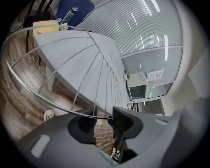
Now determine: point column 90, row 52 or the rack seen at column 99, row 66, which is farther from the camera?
Farther: the rack seen at column 99, row 66
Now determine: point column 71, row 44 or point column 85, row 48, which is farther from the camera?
Farther: point column 85, row 48
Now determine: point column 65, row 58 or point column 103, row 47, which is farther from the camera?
Farther: point column 103, row 47
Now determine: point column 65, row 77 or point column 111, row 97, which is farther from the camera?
Farther: point column 111, row 97
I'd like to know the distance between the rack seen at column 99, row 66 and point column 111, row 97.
Estimated: 13.1 centimeters.
